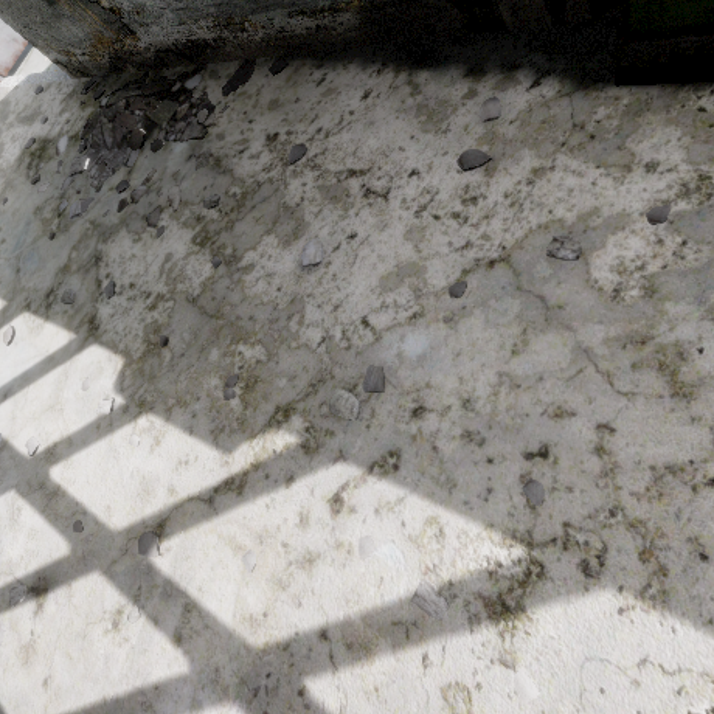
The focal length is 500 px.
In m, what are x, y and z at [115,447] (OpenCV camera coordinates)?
(-1.82, 0.66, 3.64)

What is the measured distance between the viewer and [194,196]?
4.11m

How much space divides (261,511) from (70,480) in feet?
5.92

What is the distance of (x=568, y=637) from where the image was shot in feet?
7.47

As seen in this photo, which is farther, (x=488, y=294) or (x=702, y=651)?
(x=488, y=294)

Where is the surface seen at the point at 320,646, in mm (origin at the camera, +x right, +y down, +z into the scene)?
(-205, 1429, 2666)

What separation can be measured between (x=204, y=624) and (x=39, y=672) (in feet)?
4.63

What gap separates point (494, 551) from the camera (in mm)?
2466

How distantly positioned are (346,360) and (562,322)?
1191mm

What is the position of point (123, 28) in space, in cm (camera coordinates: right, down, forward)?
(-238, -335, 450)

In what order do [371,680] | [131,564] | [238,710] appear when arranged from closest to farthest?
1. [371,680]
2. [238,710]
3. [131,564]

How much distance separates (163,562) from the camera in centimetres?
319

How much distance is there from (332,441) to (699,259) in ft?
6.63

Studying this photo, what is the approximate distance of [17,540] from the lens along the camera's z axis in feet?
12.5

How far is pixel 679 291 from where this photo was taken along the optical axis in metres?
2.44

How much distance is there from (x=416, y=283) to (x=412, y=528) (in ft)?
4.41

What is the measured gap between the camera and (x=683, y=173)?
2561mm

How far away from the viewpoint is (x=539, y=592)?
7.74ft

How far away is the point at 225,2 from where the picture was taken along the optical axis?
373cm

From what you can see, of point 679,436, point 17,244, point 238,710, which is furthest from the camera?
point 17,244

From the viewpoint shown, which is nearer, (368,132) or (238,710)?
(238,710)

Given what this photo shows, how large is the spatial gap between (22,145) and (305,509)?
6.36 metres

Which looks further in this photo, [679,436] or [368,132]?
[368,132]
